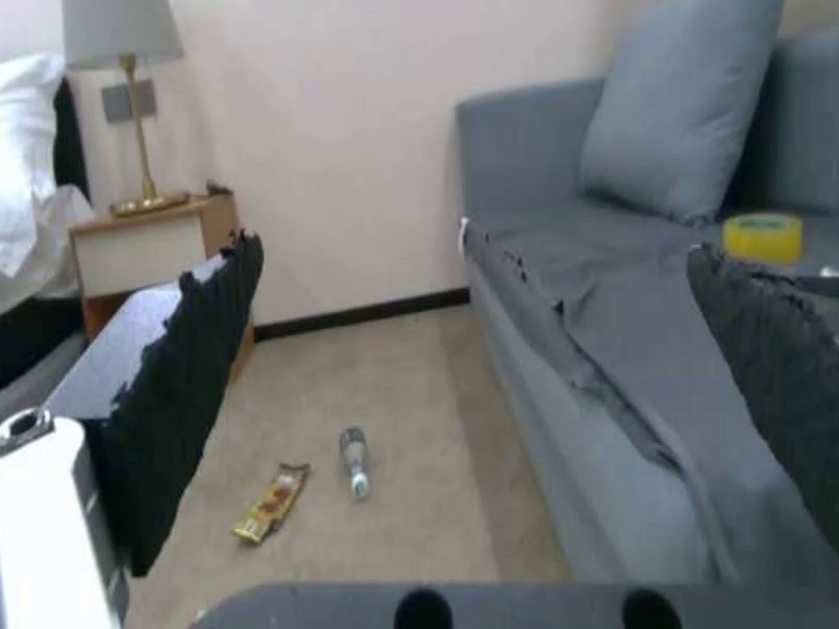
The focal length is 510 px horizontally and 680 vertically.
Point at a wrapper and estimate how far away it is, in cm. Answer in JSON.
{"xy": [272, 502], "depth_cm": 105.5}
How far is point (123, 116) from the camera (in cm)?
177.8
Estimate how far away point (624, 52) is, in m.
1.521
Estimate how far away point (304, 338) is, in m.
1.900
